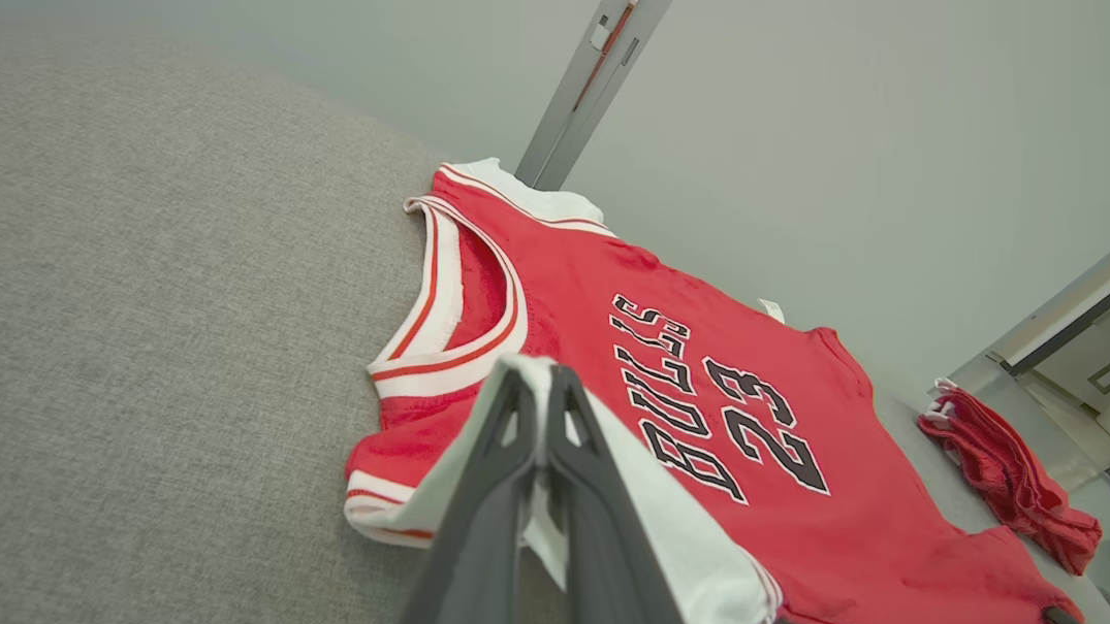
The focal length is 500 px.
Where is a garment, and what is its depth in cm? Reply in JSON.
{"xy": [1005, 472], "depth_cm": 43.8}
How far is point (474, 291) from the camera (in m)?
0.28
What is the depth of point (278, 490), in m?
0.17
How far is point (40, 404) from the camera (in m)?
0.15
